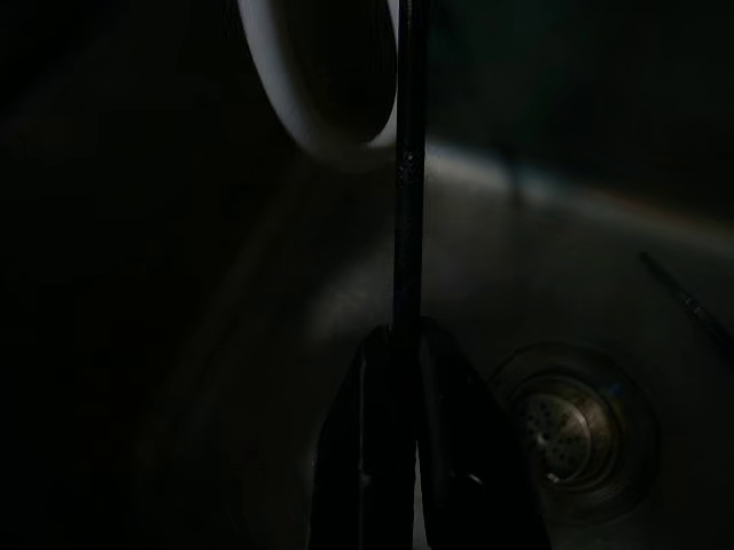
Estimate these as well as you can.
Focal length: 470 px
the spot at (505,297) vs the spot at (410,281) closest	The spot at (410,281).
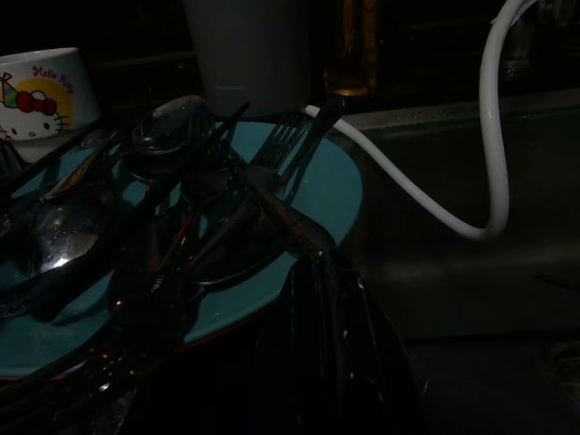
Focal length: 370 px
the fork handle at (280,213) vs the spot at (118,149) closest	The fork handle at (280,213).
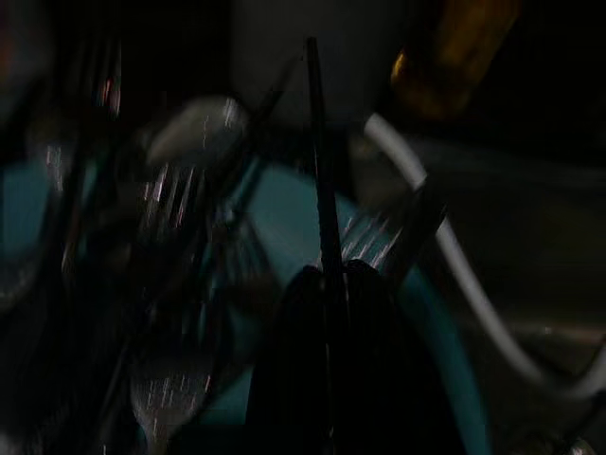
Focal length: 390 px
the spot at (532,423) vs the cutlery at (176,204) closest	The cutlery at (176,204).
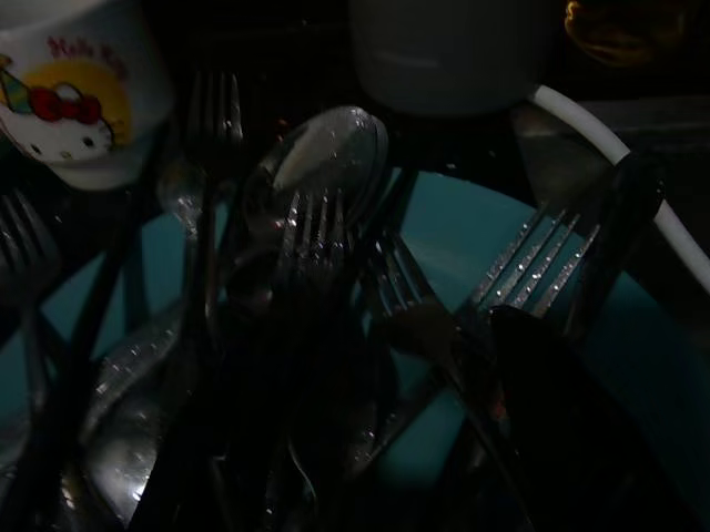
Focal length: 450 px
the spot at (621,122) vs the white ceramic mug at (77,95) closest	The white ceramic mug at (77,95).
